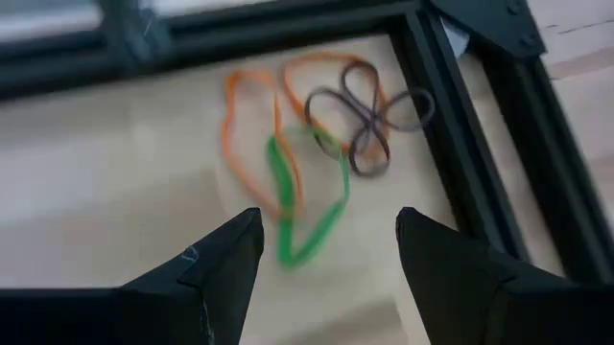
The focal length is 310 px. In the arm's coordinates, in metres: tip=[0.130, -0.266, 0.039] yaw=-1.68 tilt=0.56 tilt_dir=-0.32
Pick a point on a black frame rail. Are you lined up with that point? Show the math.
Black frame rail: at (141, 44)
Spot straight below the gripper: (313, 226)
Offset right in the image ≈ -0.080 m
Offset up in the image ≈ 0.078 m
Image right, in the arm's axes = (cos(yaw), sin(yaw)) = (cos(-1.68), sin(-1.68)) = (-0.109, -0.994)
Image up, in the arm's axes = (-sin(yaw), cos(yaw)) = (0.994, -0.109)
Move = offset right · image right + offset up · image up = -0.080 · (-0.109, -0.994) + 0.078 · (0.994, -0.109) = (0.086, 0.071) m
New position = tip + move = (0.130, -0.266) + (0.086, 0.071) = (0.216, -0.195) m
Distance to move = √(0.086² + 0.071²) = 0.112 m
Lined up (within 0.02 m)? 0.112 ≥ 0.02, so no
